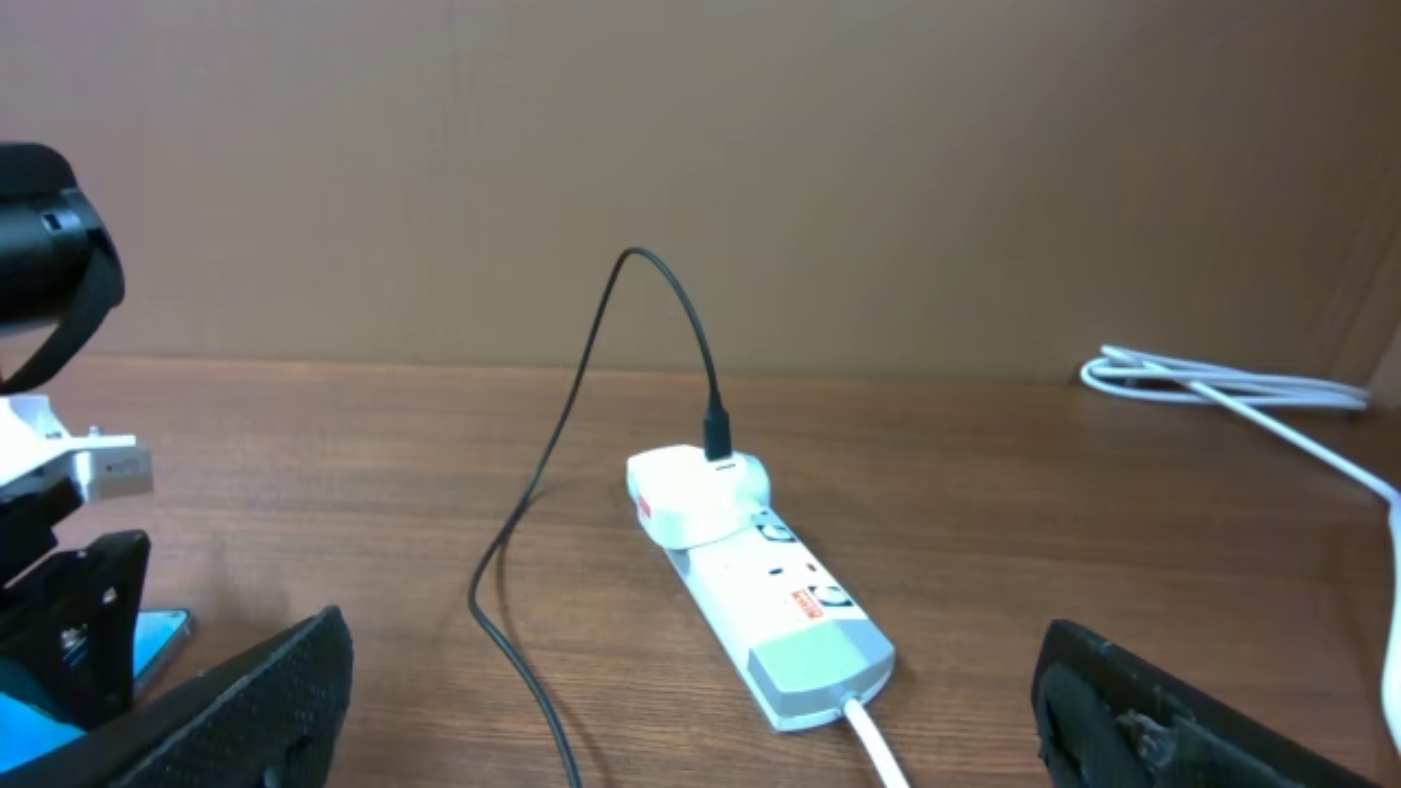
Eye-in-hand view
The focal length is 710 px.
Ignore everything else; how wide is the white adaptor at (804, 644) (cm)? 6.3 cm
